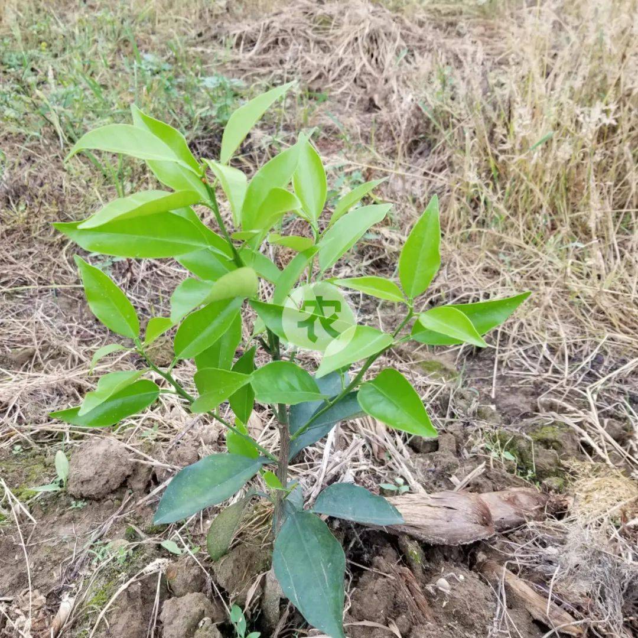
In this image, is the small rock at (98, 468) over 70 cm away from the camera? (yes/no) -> No
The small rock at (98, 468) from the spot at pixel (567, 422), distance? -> 37.4 cm
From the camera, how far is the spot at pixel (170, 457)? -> 55.4 cm
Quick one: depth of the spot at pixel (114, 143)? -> 31.5 cm
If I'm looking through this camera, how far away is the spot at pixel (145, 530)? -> 50.3 cm
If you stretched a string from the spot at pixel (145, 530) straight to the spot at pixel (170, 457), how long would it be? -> 6.4 cm
